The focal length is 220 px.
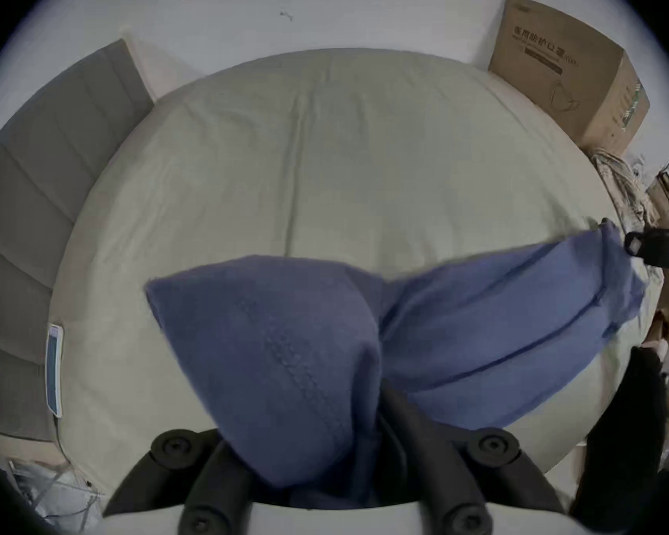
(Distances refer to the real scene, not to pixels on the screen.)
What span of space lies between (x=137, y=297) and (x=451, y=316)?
0.29m

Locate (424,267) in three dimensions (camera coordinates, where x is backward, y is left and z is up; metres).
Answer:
(-0.174, -0.075, 0.000)

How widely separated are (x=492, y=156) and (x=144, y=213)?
47.7cm

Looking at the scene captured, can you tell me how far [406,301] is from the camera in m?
0.16

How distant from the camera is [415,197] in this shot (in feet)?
0.67

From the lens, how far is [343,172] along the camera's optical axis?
21.5cm

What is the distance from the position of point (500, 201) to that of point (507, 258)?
0.269 ft

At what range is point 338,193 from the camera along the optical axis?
204 millimetres

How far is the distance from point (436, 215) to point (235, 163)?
229mm

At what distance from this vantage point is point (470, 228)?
0.628 ft

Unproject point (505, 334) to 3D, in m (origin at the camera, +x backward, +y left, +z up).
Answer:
(-0.157, -0.156, -0.061)

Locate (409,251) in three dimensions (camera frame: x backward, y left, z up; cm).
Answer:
(-18.0, -6.3, 1.4)

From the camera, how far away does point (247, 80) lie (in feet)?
1.17

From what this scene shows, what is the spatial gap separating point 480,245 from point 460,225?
0.091ft

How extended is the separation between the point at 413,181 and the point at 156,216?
0.959 ft

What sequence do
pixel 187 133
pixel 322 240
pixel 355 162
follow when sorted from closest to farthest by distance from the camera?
pixel 322 240
pixel 355 162
pixel 187 133

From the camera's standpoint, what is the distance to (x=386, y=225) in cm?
19.0

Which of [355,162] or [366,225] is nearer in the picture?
[366,225]

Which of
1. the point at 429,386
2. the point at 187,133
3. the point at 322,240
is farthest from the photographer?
the point at 187,133

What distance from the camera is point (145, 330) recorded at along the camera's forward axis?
0.16 meters

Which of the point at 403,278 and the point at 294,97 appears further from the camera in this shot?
the point at 294,97

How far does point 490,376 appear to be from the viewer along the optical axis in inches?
5.68

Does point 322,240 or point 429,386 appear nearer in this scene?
point 429,386
